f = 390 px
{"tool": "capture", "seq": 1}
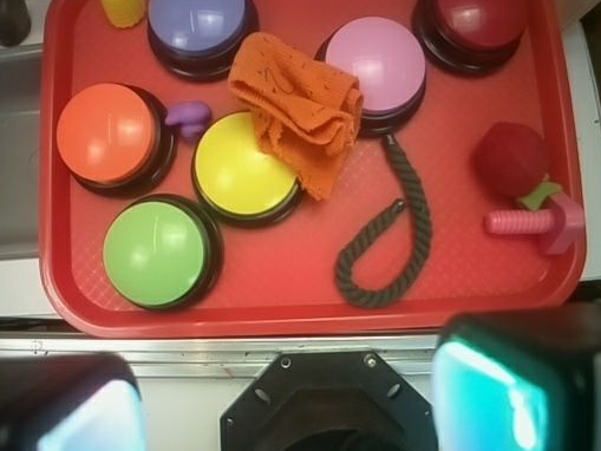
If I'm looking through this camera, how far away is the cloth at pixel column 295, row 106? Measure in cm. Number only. 23.5
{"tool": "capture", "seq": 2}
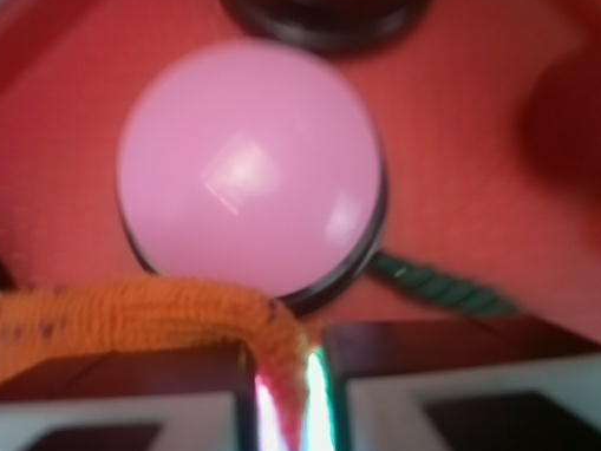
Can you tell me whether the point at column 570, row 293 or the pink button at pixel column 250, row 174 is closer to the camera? pink button at pixel column 250, row 174
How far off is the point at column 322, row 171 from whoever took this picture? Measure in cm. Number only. 10.1
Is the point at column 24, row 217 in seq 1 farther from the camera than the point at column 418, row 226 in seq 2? Yes
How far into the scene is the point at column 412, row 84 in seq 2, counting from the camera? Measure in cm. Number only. 14.5
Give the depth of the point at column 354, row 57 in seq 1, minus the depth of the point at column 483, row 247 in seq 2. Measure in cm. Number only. 13.2
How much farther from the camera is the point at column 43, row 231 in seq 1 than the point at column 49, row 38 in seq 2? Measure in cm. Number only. 13.6
